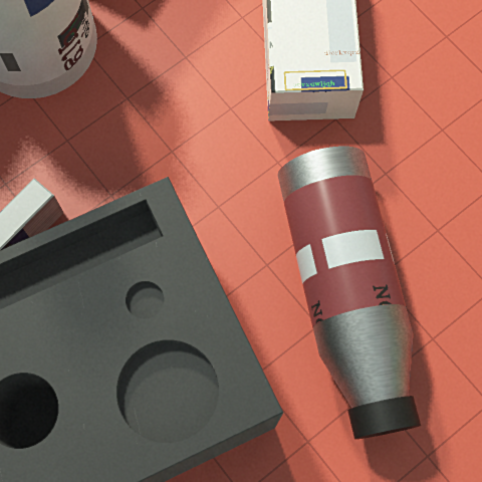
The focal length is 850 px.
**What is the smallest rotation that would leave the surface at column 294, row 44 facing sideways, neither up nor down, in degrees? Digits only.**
90

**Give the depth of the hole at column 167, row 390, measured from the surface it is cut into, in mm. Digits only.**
7

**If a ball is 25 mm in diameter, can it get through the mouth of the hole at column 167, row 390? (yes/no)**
yes

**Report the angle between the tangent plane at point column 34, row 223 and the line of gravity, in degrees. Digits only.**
1

